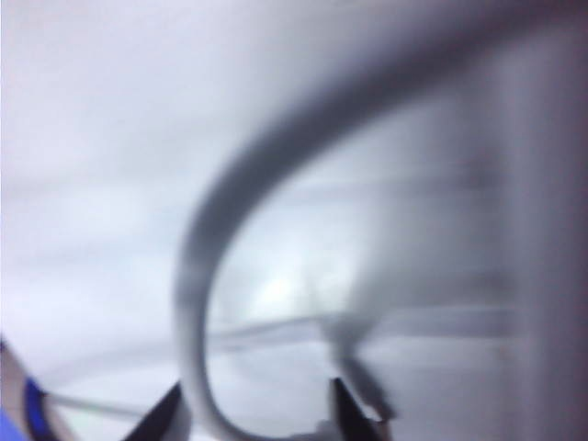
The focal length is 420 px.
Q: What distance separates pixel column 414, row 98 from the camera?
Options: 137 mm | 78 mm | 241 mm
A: 78 mm
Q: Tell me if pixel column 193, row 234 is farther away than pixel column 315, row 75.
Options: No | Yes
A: Yes
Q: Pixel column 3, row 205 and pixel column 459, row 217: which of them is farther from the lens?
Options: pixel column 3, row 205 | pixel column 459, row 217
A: pixel column 3, row 205
